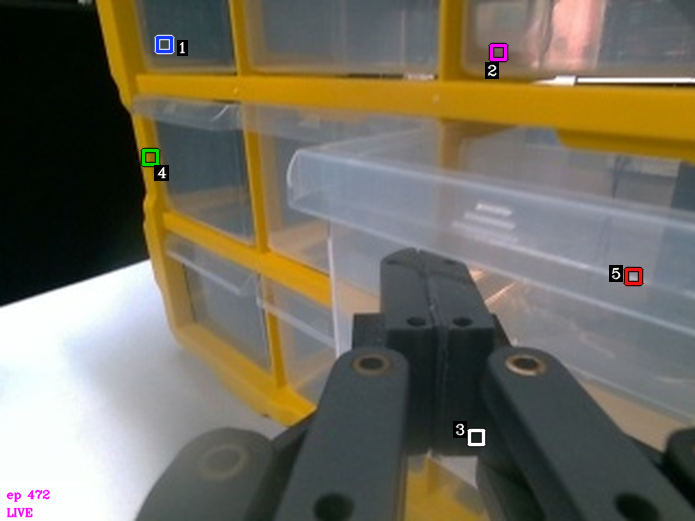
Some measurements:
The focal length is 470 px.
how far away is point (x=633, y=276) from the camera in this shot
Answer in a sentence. I'd estimate 8.0 centimeters.
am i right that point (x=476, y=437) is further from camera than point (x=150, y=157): Nope.
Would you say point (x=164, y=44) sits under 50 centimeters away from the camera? Yep.
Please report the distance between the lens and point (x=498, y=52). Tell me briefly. Roughly 14.1 centimeters.
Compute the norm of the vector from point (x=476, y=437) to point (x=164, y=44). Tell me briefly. 29.9 centimeters
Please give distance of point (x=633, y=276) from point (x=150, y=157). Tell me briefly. Around 33.3 centimeters.
